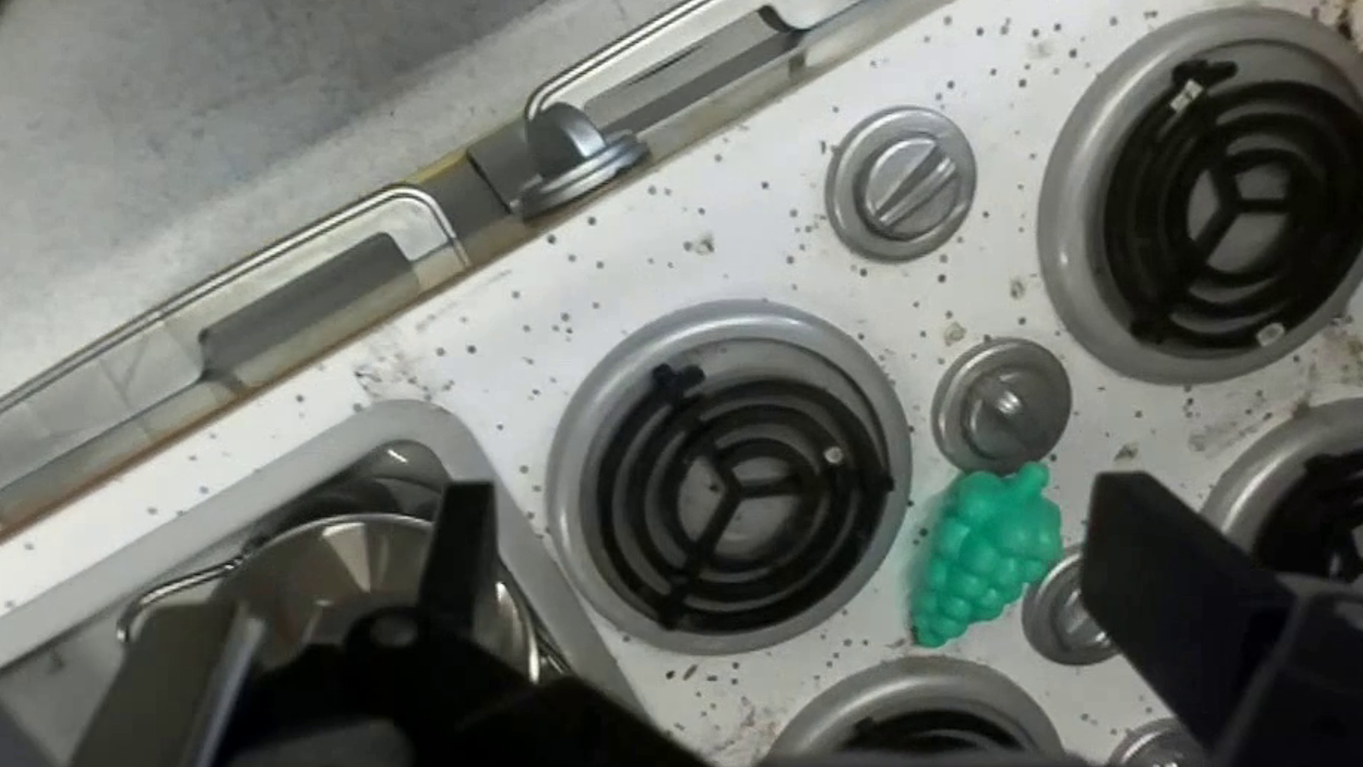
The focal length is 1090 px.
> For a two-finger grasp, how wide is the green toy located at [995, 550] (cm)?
5.2 centimetres
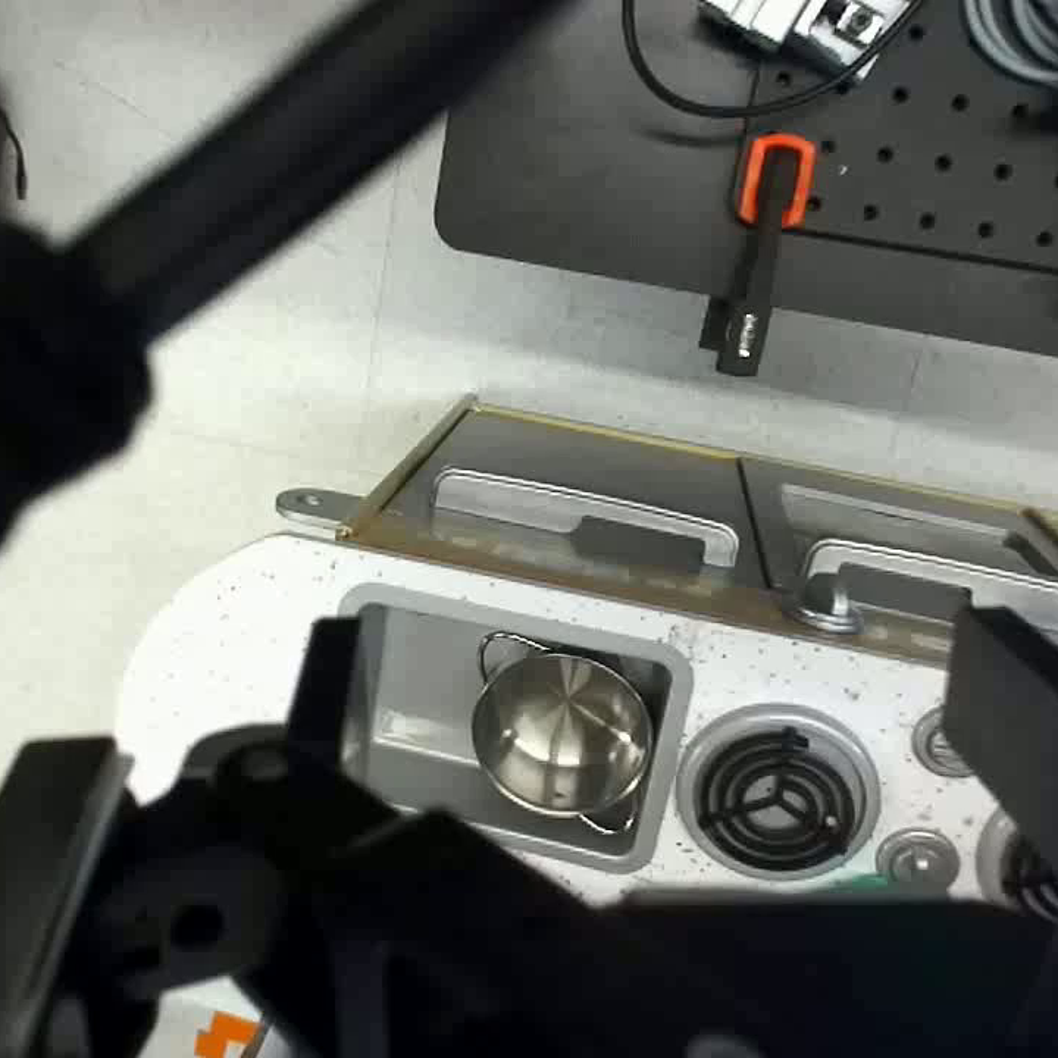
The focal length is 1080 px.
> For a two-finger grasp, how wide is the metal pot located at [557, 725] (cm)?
13.5 centimetres
